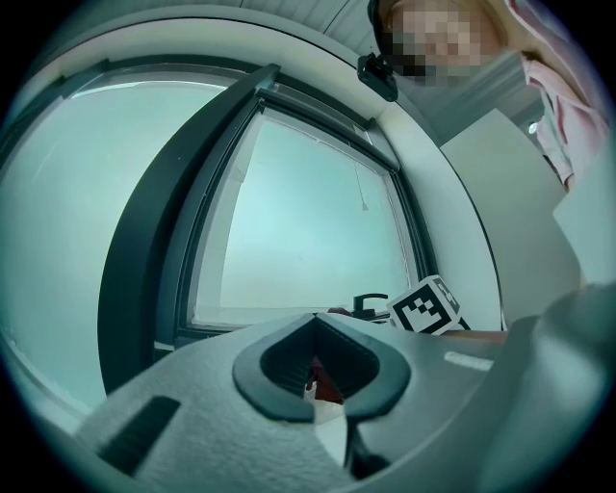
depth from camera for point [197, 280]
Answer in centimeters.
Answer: ~23.6 centimeters
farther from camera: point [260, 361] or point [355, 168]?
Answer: point [355, 168]
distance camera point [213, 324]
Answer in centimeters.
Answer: ~22.3 centimeters
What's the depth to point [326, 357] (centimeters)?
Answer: ~8.9 centimeters
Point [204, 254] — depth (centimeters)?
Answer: ~26.2 centimeters
